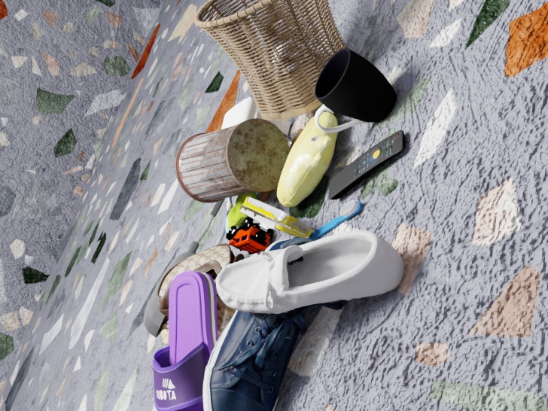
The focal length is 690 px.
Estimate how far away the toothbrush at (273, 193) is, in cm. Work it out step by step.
Opposite edges: (302, 128), (259, 199)
Physical span parallel to the image plane ≈ 14.5 cm
Span in the image = √((302 − 259)² + (199 − 128)²) = 83 px
Depth = focal length × physical span / span in the image = 690 × 14.5 / 83 = 120.5 cm
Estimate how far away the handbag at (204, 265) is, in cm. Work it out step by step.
Opposite edges: (162, 313), (242, 255)
Physical span parallel to the image plane ≈ 16.8 cm
Span in the image = √((242 − 162)² + (313 − 255)²) = 99 px
Depth = focal length × physical span / span in the image = 690 × 16.8 / 99 = 117.1 cm
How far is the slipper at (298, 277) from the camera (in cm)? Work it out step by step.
Opposite edges: (216, 290), (400, 256)
Physical span parallel to the image plane ≈ 22.9 cm
Span in the image = √((400 − 216)² + (290 − 256)²) = 187 px
Depth = focal length × physical span / span in the image = 690 × 22.9 / 187 = 84.5 cm
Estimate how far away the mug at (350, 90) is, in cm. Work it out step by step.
Opposite edges: (323, 68), (390, 113)
Physical span parallel to the image plane ≈ 11.8 cm
Span in the image = √((390 − 323)² + (113 − 68)²) = 81 px
Depth = focal length × physical span / span in the image = 690 × 11.8 / 81 = 100.5 cm
